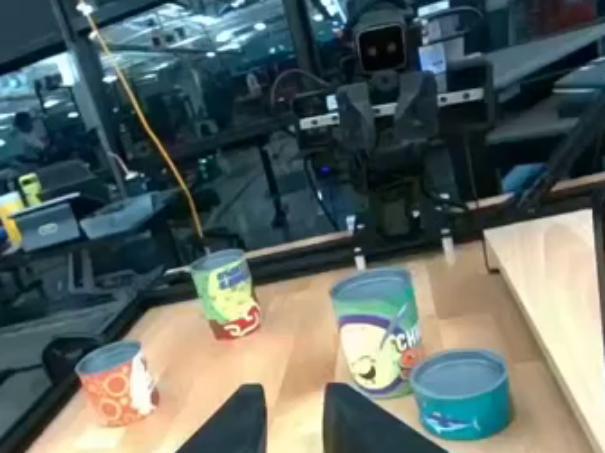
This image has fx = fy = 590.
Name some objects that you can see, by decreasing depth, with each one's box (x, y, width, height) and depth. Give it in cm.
green paper cup: [190, 249, 72, 92], 63.8 cm
orange patterned cup: [76, 341, 83, 87], 52.5 cm
teal tin can: [330, 269, 93, 130], 42.8 cm
teal tin can: [412, 350, 99, 90], 38.4 cm

